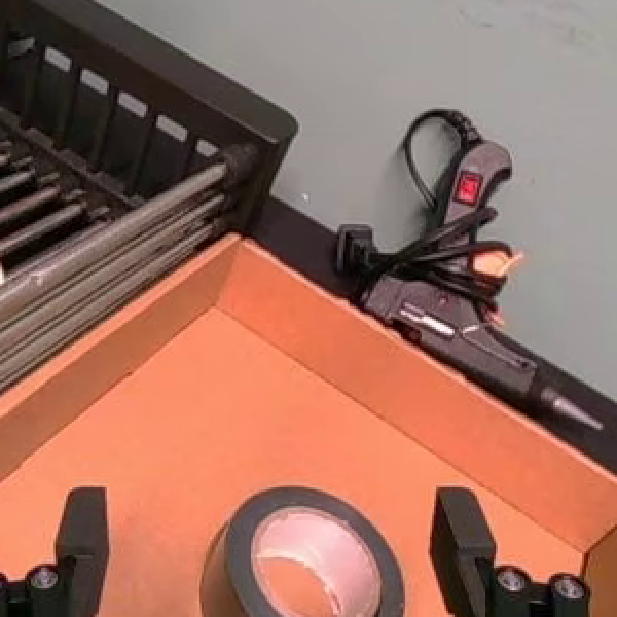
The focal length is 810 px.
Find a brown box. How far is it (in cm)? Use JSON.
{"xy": [241, 381], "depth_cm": 34.2}
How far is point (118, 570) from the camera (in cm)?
25.6
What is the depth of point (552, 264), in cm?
40.3
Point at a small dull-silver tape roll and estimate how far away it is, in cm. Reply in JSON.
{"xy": [305, 576], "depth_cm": 27.6}
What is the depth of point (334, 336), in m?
0.348
